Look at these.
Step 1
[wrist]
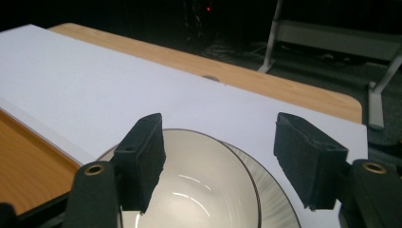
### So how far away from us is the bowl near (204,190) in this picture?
176 millimeters

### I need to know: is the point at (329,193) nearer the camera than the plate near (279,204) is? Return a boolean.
true

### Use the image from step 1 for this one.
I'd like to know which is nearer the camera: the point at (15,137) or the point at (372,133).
the point at (15,137)

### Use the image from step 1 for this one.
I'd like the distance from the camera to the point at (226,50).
1966 millimeters

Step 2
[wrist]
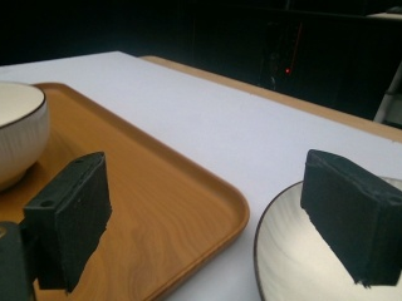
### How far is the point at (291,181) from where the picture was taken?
250 millimeters

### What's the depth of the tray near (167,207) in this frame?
202 millimeters

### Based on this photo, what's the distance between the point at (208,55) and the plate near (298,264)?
1530 millimeters

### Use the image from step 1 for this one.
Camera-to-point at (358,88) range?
1507 millimeters

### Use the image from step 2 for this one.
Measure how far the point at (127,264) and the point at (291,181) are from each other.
160 millimeters

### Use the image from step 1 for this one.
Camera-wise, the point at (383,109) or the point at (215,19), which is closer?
the point at (383,109)

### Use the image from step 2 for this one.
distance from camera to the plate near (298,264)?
164 millimeters

